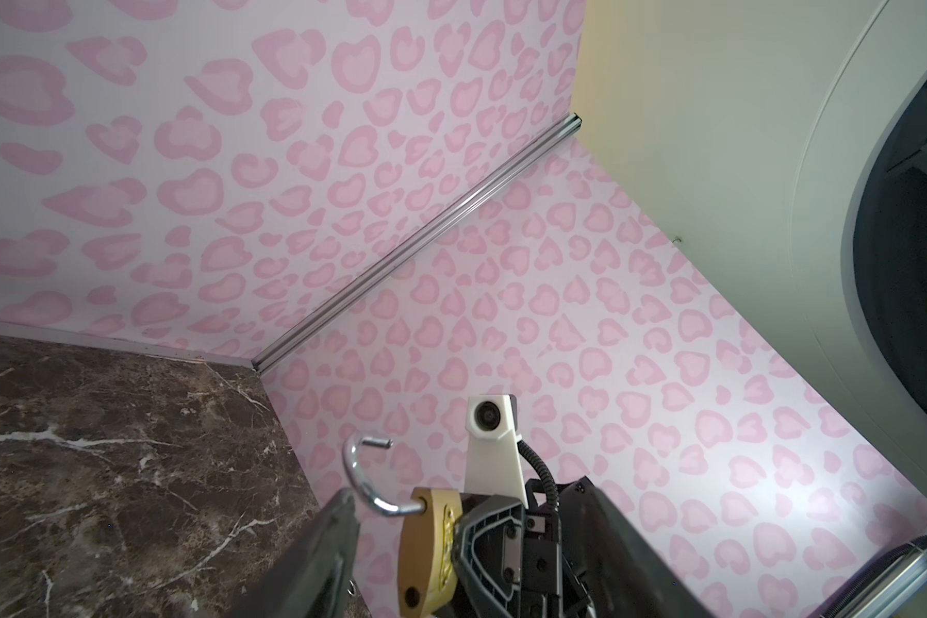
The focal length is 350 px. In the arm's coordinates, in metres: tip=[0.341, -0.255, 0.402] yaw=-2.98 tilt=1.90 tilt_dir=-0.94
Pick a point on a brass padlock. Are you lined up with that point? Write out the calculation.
Brass padlock: pixel (426, 574)
Going straight down, the gripper lands: below the picture
Offset right in the picture ≈ 0.061 m
Offset up in the picture ≈ 0.138 m
Picture right, in the arm's axes = (cos(yaw), sin(yaw)) = (cos(-2.98), sin(-2.98)) = (-0.987, -0.161)
Picture up, in the arm's axes = (-sin(yaw), cos(yaw)) = (0.161, -0.987)
Move = offset right · picture right + offset up · picture up = 0.061 · (-0.987, -0.161) + 0.138 · (0.161, -0.987) = (-0.038, -0.146) m
Goal = tip + move = (0.341, -0.255) + (-0.038, -0.146) = (0.303, -0.401) m
Distance to move = √((-0.038)² + (-0.146)²) = 0.151 m
Lined up (within 0.02 m)? 0.151 ≥ 0.02, so no
